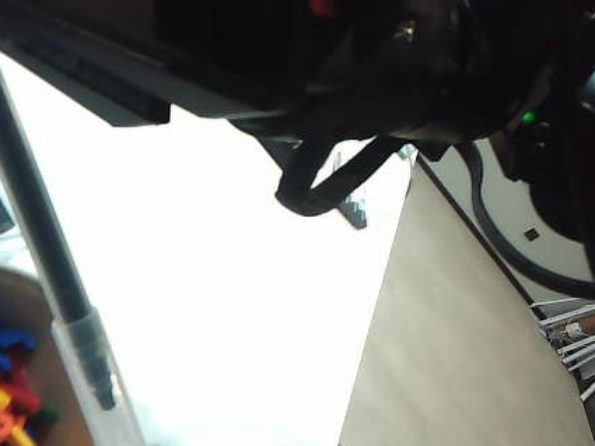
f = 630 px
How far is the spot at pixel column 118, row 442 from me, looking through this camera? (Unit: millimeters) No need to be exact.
143 mm
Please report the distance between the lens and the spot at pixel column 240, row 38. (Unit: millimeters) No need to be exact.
138 mm
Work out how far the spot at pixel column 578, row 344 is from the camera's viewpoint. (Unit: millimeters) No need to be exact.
4391 mm
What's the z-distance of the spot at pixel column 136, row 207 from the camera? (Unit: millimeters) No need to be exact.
485 mm
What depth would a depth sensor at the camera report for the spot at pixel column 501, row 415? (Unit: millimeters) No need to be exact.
3132 mm
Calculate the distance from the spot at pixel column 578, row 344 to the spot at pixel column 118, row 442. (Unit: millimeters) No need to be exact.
4737 mm
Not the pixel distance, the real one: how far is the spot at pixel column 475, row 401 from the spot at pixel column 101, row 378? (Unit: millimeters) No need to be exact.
3051 mm
